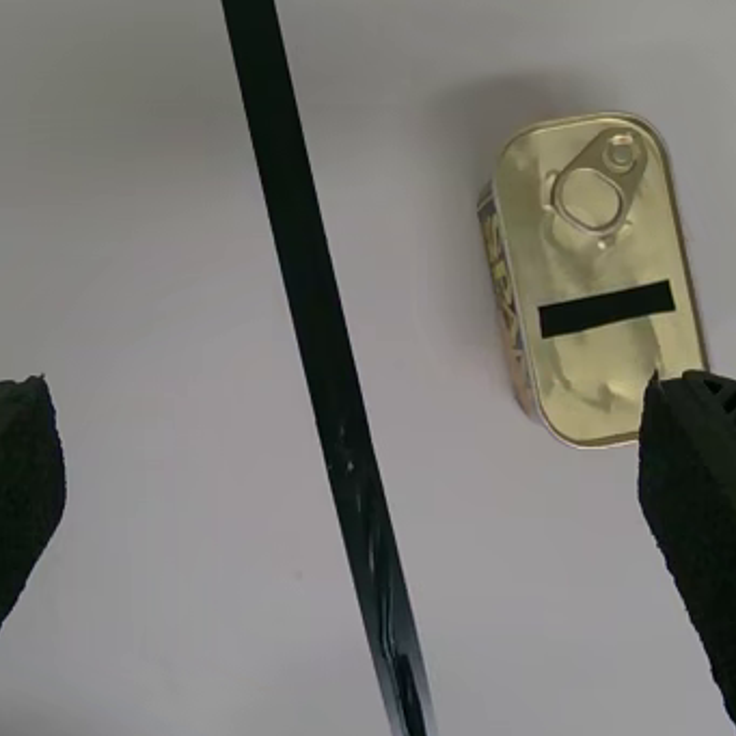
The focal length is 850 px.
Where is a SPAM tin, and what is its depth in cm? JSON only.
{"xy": [605, 279], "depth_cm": 26.2}
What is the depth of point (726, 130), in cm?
31.1
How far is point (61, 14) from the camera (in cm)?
29.8
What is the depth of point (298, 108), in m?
0.30
